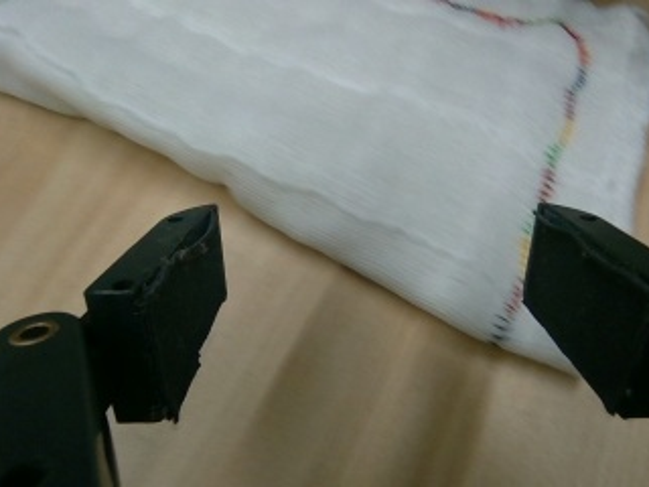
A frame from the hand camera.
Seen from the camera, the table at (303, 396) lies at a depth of 12cm.
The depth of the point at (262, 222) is 14cm.
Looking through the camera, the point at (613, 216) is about 14cm away.
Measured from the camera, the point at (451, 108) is 16cm away.
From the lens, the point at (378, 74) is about 17cm away.
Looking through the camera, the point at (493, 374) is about 12cm away.
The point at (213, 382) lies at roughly 12cm from the camera.
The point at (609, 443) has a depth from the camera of 11cm.
